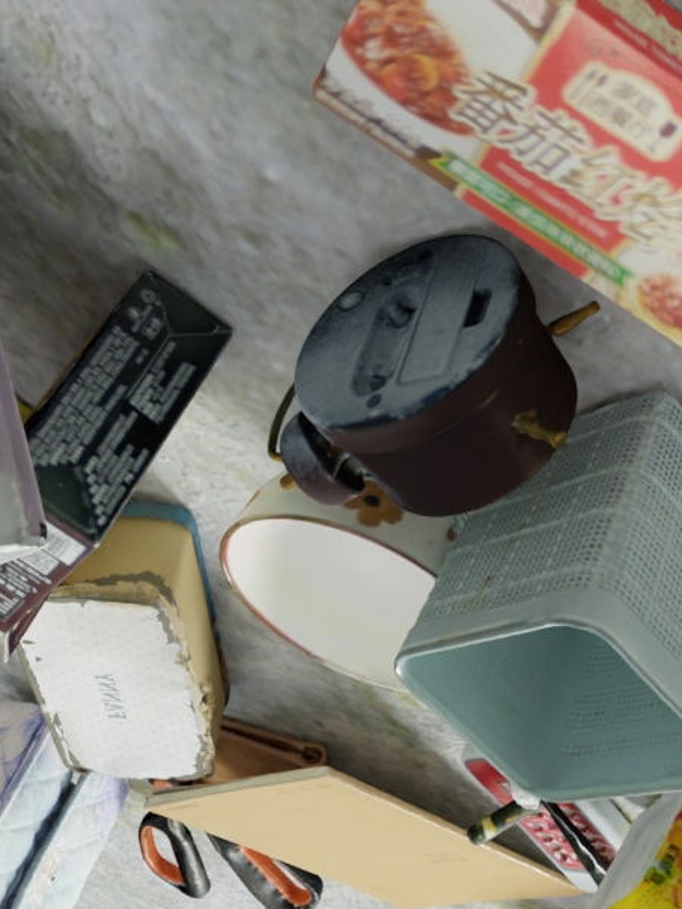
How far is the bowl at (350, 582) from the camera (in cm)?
54.8
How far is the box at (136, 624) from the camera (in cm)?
67.9
